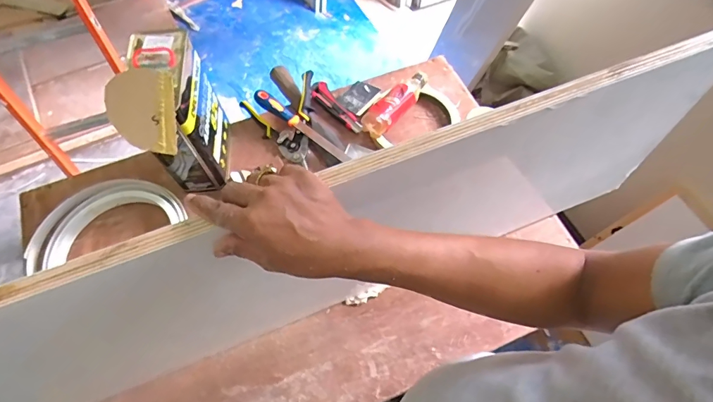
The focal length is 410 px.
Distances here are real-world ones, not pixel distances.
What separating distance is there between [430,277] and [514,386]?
0.349 ft

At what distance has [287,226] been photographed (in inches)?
13.47

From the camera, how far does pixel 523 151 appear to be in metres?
0.693

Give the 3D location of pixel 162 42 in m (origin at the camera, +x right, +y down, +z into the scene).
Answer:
(-0.302, -0.246, 0.634)

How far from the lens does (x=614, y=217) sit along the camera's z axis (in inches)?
50.87

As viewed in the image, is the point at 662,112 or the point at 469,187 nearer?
the point at 662,112

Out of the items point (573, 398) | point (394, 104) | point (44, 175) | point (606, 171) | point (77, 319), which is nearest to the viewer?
point (573, 398)

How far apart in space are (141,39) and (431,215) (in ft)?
2.041

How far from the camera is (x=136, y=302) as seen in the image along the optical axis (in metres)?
0.634

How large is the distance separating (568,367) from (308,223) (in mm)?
224

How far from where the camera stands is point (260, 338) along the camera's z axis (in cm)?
67.2

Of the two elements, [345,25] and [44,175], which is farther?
[345,25]

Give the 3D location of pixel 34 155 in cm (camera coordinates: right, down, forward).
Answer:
(-133.7, -18.9, 169.4)

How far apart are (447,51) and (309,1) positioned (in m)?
0.773

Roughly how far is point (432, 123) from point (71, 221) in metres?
0.717

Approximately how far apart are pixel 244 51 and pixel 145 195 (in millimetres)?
1553

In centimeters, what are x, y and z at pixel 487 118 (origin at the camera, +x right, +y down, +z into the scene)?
(13.6, -8.6, 42.3)

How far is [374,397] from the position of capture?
0.632 meters

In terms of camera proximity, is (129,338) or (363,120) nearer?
(129,338)

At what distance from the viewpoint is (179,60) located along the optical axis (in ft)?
2.058

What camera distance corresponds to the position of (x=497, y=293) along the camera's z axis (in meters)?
0.377

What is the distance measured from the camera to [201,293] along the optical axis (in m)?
0.665

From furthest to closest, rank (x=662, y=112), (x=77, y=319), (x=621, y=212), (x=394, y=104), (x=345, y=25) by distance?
(x=345, y=25) → (x=621, y=212) → (x=394, y=104) → (x=77, y=319) → (x=662, y=112)
